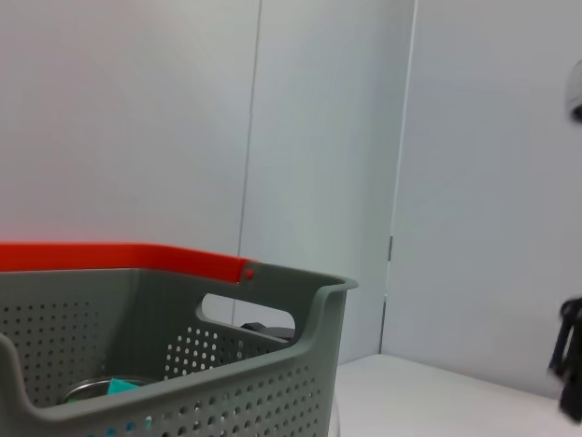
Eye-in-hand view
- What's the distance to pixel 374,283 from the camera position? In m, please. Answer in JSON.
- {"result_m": 0.959}
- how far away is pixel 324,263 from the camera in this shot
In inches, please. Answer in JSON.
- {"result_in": 32.8}
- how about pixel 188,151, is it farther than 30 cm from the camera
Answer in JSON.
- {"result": true}
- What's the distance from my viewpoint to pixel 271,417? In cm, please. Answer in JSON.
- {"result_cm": 34.4}
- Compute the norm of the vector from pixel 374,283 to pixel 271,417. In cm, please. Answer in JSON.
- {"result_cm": 63.3}
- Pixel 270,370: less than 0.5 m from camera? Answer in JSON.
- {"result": true}
